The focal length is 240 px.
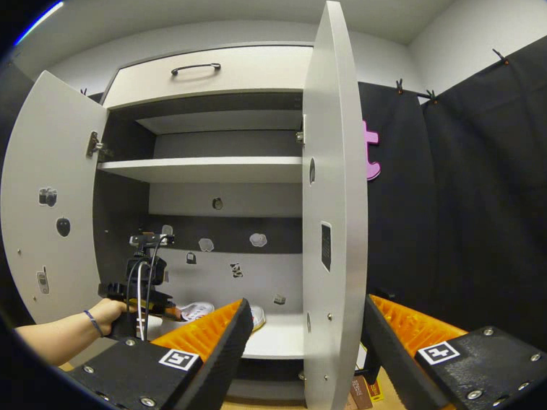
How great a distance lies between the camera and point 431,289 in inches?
31.13

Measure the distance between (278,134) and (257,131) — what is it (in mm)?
70

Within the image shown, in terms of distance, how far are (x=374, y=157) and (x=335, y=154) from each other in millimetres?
808

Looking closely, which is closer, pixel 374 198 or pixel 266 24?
pixel 374 198

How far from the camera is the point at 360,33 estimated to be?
62.27 inches

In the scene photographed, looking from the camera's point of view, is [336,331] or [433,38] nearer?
[336,331]

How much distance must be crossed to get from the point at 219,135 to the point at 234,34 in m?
1.690

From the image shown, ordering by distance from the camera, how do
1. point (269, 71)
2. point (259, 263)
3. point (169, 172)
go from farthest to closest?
point (259, 263) → point (169, 172) → point (269, 71)

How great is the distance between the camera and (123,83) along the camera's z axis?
0.436 m

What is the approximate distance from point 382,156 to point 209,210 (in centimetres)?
70.8

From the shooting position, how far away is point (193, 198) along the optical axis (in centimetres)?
70.6

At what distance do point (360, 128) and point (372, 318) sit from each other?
136 millimetres

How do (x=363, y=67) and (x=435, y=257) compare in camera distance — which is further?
(x=363, y=67)

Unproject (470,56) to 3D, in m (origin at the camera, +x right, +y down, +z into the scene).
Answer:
(1.365, -1.212, 0.838)

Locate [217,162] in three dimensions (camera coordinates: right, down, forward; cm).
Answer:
(-11.4, -9.4, 44.6)

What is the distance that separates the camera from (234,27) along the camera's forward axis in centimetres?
151.9

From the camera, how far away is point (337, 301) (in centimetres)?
14.6

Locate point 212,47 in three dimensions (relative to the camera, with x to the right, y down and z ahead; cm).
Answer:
(-17.0, -44.2, 43.7)

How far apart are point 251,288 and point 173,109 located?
2.055ft

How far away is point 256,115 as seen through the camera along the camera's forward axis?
57.6 centimetres

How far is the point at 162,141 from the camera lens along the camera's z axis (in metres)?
0.696

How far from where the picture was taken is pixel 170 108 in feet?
1.586

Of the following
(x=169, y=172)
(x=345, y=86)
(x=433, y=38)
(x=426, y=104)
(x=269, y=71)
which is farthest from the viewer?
(x=433, y=38)
